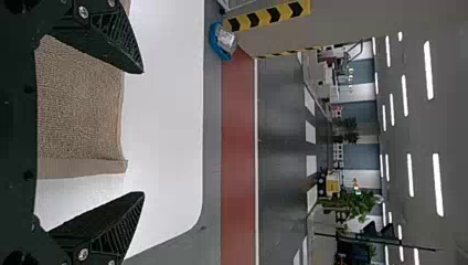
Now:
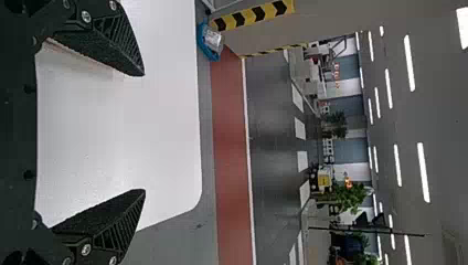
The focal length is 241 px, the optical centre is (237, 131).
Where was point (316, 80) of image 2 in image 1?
[329, 83]
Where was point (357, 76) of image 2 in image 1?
[371, 81]
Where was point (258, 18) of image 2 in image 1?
[273, 19]
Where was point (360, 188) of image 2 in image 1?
[369, 196]
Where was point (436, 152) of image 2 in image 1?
[453, 165]
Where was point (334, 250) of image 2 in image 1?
[340, 257]
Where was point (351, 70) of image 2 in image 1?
[366, 74]
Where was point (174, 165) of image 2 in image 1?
[172, 178]
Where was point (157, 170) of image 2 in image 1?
[151, 185]
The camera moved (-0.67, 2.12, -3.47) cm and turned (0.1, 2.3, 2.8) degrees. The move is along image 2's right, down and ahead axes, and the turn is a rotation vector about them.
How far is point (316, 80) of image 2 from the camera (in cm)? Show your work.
Match in image 1: (329, 83)
Lens distortion: small
Corrected for the turn = (329, 83) rotated by (-0.1, -2.3, -2.8) degrees = (316, 80)
Disparity in x = 316 − 316 = 0 px, too small to triangulate
Depth ≈ 812.6 cm
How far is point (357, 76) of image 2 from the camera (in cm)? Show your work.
Match in image 1: (371, 81)
Lens distortion: small
Corrected for the turn = (371, 81) rotated by (-0.1, -2.3, -2.8) degrees = (356, 76)
Disparity in x = 356 − 357 = -1 px, too small to triangulate
Depth ≈ 1298.8 cm
